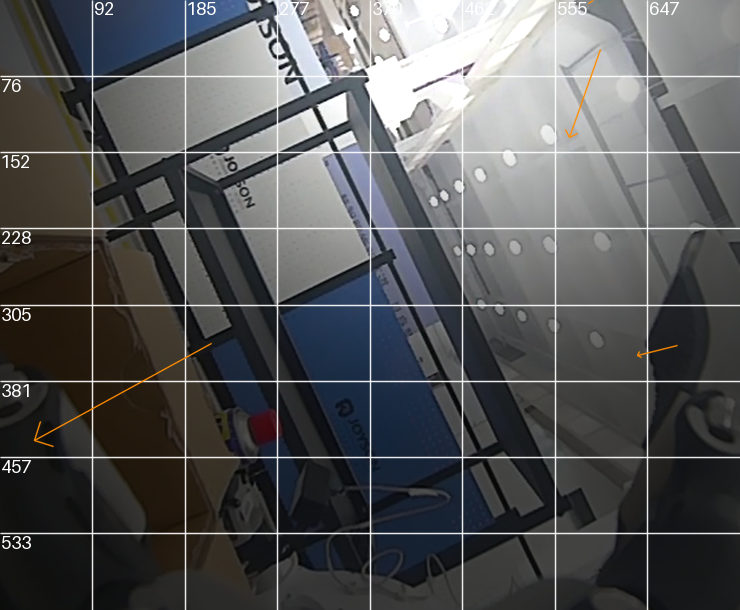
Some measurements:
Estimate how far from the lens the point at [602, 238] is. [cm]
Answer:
~649 centimetres
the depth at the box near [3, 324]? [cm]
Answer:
~49 centimetres
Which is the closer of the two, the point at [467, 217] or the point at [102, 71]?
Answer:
the point at [102, 71]
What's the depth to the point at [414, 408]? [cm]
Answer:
~331 centimetres
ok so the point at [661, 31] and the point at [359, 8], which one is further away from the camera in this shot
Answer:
the point at [359, 8]
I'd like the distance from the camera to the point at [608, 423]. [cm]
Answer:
~676 centimetres
